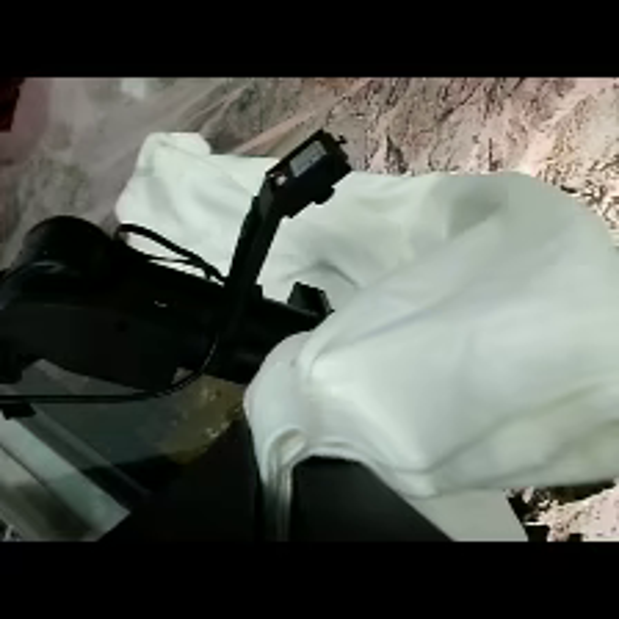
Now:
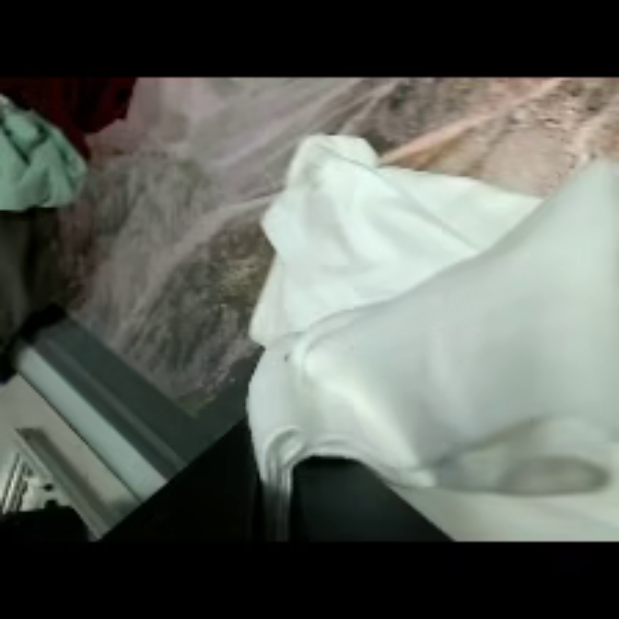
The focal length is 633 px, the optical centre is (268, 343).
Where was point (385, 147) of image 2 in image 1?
[235, 142]
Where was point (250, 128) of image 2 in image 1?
[124, 133]
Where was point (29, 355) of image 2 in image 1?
out of view
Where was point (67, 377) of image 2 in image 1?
out of view
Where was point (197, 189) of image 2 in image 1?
[80, 190]
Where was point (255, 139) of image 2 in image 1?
[130, 143]
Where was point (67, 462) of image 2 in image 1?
out of view
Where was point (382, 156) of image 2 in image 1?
[234, 150]
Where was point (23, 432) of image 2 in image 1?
out of view
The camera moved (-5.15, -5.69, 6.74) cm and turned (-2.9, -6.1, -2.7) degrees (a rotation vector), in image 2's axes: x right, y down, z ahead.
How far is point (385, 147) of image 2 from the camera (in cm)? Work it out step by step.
Same point in image 1: (235, 142)
Lens distortion: small
Corrected for the turn = (235, 142) rotated by (2.9, 6.1, 2.7) degrees = (313, 106)
Shift in x = 313 - 385 = -72 px
Pixels from centre = 313 - 268 = 45 px
Depth = (focal length * move right - pixels from centre * move ahead) / shift = (633 * (-5.15) - 45 * 6.74) / (-72) = (-3259.95 - 303.3) / (-72) = -3563.25 / (-72) = 49.5 cm
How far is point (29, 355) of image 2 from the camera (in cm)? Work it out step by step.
Same point in image 1: out of view, so can't triangulate
Depth by eye ≈ 85.7 cm
